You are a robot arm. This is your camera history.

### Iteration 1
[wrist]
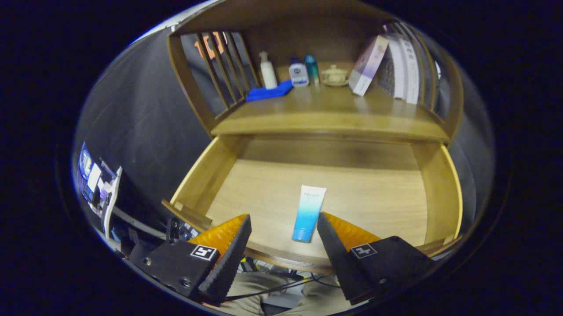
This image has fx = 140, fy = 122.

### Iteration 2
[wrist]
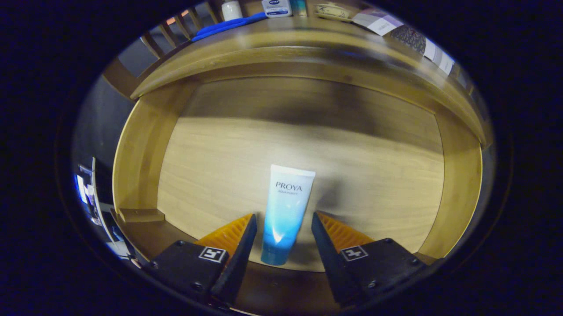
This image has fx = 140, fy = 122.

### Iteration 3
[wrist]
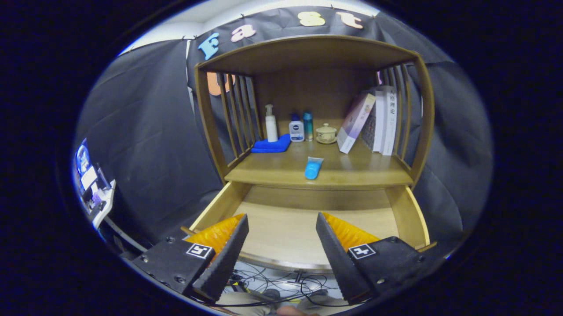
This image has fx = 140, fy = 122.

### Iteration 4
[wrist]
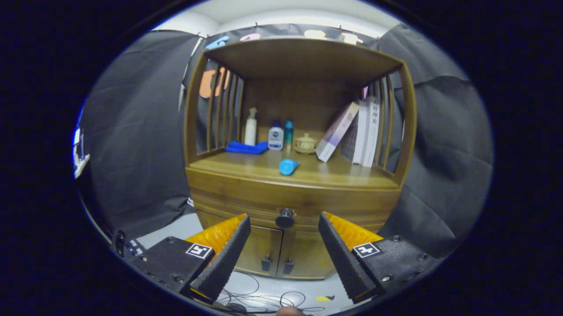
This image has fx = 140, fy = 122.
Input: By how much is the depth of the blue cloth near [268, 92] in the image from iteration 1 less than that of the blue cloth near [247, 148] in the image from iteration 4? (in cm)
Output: 10.2 centimeters
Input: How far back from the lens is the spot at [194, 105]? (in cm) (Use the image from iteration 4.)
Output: About 28.3 centimeters
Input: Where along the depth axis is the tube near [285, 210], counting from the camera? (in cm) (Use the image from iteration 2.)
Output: About 14.0 centimeters
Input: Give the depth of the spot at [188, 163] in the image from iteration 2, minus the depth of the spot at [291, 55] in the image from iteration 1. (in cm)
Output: -19.2 centimeters
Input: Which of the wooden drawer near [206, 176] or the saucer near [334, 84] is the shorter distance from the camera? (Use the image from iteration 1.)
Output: The wooden drawer
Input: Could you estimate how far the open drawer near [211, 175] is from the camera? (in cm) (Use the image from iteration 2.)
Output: About 16.9 centimeters
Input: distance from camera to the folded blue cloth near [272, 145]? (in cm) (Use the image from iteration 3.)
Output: About 52.6 centimeters
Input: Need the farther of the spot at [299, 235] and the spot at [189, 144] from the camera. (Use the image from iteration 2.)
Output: The spot at [189, 144]
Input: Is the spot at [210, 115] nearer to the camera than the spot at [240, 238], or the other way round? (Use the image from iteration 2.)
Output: The spot at [240, 238]
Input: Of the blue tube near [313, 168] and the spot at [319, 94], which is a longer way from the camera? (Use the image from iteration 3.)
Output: The spot at [319, 94]
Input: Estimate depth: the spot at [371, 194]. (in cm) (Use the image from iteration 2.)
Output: About 15.1 centimeters
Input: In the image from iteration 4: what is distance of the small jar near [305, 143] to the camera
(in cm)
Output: About 52.5 centimeters
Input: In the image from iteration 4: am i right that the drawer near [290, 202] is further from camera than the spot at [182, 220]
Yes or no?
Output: No
